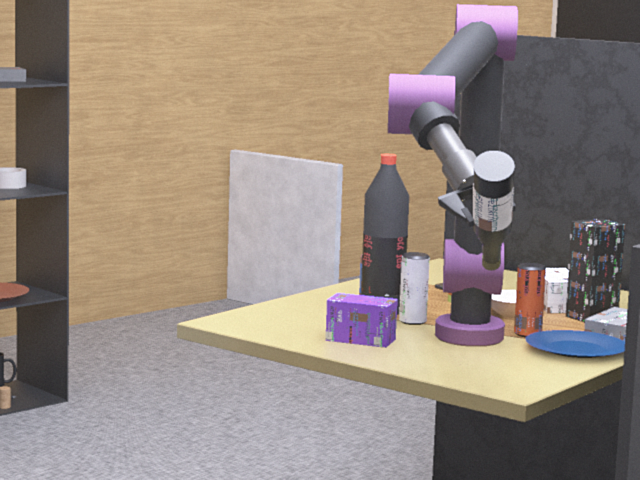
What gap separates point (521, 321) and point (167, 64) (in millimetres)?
2965

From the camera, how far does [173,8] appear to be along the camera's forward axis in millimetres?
5516

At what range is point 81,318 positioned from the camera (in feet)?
17.872

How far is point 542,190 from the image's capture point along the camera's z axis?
3411mm

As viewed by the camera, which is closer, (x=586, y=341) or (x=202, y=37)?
(x=586, y=341)

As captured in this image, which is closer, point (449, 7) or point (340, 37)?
point (340, 37)

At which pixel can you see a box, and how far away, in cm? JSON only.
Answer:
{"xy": [361, 320], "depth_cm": 274.0}

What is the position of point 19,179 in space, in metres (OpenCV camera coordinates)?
(-0.876, -0.176, 4.425)

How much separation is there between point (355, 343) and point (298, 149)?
3.358m

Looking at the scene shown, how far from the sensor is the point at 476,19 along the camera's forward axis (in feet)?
8.773

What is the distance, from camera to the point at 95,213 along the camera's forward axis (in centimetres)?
541.7

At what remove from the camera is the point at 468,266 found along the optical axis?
2.748 metres

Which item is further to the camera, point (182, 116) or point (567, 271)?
point (182, 116)

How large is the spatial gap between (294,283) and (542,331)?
9.502 ft

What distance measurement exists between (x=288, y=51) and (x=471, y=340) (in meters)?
3.339

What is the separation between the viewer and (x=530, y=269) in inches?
110.77

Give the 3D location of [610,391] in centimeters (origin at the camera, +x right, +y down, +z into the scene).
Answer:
(64.5, 33.6, 337.1)

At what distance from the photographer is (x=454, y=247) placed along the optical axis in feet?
9.065
